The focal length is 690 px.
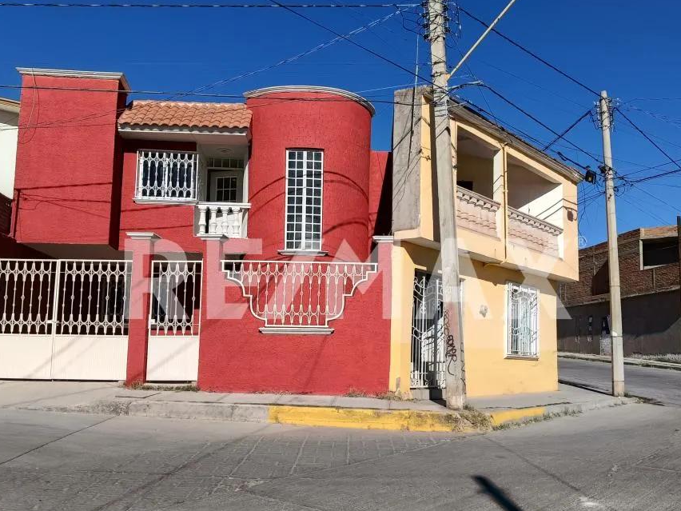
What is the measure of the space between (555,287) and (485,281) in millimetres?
5828

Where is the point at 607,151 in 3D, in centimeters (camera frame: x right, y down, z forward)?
(669, -260, 1709)

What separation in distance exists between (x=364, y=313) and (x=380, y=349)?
0.67 meters

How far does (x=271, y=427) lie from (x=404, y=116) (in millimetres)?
6368

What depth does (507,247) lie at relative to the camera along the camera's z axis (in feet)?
48.2

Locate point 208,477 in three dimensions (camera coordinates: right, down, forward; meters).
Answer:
(-1.23, 2.07, 6.35)

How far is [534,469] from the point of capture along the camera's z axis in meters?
7.05

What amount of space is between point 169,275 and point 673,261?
1053 inches

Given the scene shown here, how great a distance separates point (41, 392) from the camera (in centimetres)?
1121

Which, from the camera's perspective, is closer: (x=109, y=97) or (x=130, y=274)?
(x=130, y=274)

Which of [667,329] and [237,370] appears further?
[667,329]

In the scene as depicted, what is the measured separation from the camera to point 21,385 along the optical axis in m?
11.8

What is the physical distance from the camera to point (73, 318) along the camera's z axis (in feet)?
40.1

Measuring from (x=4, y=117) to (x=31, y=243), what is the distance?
3137mm

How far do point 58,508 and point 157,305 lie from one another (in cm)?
702

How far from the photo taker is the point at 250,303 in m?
11.4

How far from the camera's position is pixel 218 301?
37.4ft

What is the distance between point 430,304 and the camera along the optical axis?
13.1m

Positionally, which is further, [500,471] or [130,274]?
[130,274]

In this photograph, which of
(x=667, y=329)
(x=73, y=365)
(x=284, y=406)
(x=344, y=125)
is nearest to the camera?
(x=284, y=406)

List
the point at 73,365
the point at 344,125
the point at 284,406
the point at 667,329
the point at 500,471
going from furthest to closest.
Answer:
the point at 667,329 > the point at 344,125 > the point at 73,365 > the point at 284,406 > the point at 500,471

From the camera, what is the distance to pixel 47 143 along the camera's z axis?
14.9 m

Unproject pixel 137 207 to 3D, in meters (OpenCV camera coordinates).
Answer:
(-4.52, -1.06, 15.39)
